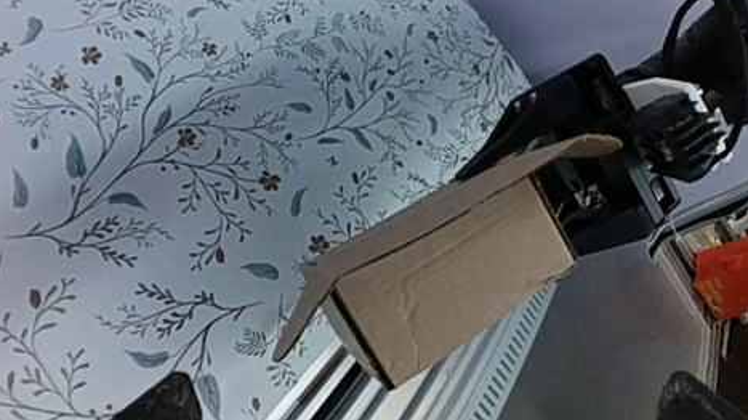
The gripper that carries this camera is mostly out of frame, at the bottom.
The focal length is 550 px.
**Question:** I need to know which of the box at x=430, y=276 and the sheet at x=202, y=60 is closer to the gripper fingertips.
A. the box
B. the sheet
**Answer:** A. the box

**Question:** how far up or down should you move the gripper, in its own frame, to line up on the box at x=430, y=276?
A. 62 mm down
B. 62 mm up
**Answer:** A. 62 mm down

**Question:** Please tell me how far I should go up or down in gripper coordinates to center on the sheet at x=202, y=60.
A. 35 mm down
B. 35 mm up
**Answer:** A. 35 mm down

